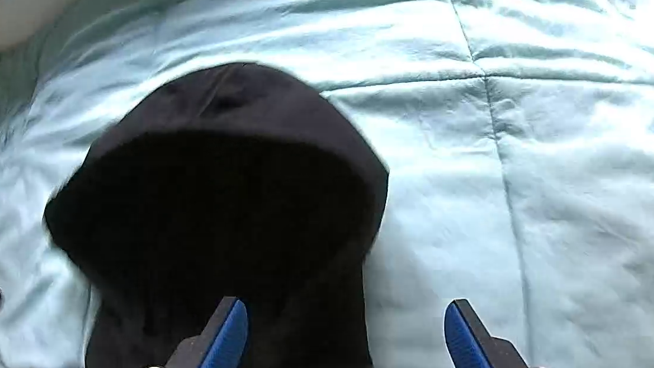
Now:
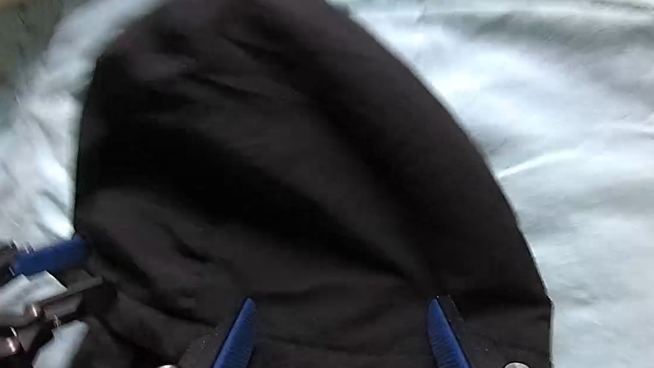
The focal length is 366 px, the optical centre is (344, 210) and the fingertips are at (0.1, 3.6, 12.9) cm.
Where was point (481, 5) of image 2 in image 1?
[363, 87]
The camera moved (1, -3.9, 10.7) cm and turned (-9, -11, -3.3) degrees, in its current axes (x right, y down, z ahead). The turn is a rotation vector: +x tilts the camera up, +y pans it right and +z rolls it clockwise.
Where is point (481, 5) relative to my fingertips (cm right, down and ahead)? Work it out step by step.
Same point in image 1: (363, 87)
Lens distortion: too large to triangulate
Estimated depth ≈ 14.9 cm
Right of the camera ≈ 6.7 cm
Down from the camera ≈ -10.0 cm
Offset = (right, down, depth) - fingertips = (6.7, -10.0, 14.9) - (0.1, 3.6, 12.9) = (6.6, -13.6, 2.0) cm
Would the fingertips close on that exact spot? no
